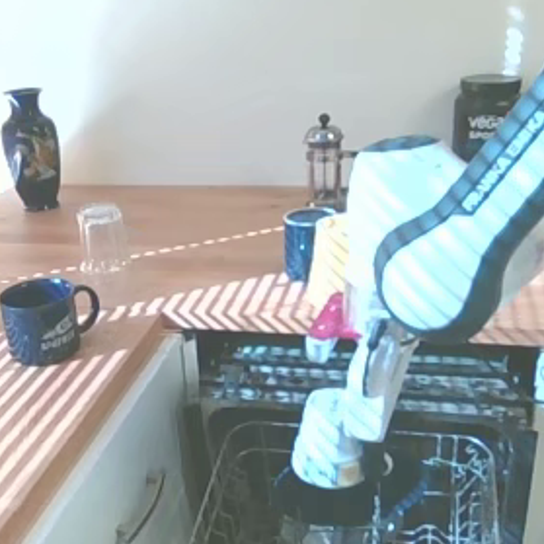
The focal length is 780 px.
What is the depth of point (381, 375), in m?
0.678
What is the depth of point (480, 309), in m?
0.561
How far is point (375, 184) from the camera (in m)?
0.668
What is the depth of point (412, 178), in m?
0.657
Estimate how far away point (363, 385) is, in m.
0.674
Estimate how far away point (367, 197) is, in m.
0.676
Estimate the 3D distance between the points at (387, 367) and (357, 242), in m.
0.114
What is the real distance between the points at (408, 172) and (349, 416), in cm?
22.1
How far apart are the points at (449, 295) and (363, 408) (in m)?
0.167
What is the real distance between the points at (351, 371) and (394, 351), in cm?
5.1
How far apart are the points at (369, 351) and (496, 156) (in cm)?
21.5
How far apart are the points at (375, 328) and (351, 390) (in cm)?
6.2
